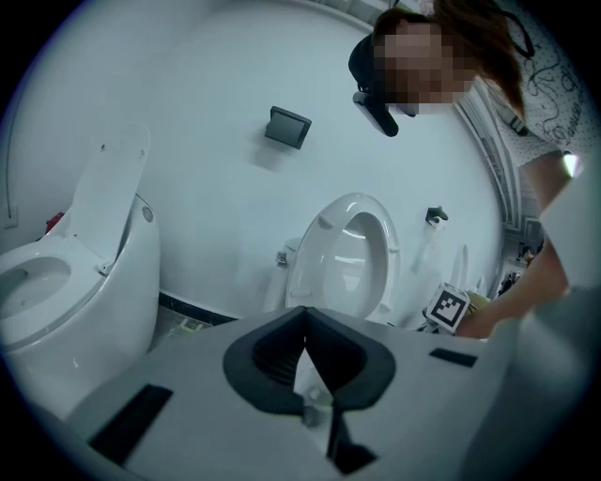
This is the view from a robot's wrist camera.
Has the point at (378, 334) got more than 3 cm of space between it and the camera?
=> Yes
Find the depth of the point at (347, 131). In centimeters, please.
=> 60.9
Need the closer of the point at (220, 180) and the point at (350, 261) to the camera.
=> point at (350, 261)
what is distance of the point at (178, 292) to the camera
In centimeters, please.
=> 58.5
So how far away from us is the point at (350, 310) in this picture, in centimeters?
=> 40.8
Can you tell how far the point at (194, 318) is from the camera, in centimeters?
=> 61.2
